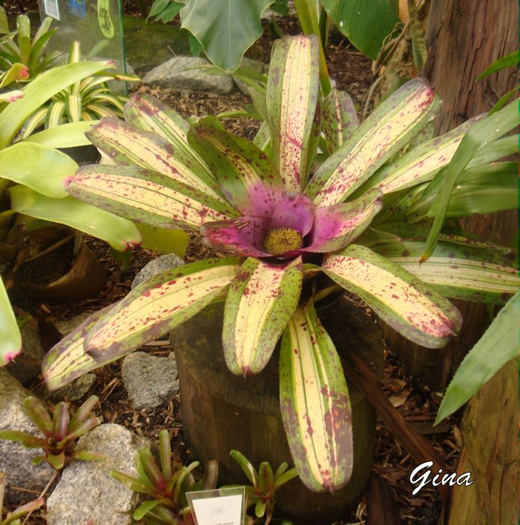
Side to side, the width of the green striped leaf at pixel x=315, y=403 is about 0.09 meters.
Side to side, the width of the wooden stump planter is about 0.35 meters.
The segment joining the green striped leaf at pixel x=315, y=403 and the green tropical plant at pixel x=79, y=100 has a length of 1.25 meters.
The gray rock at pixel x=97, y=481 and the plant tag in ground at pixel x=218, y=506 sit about 0.27 meters from each other.
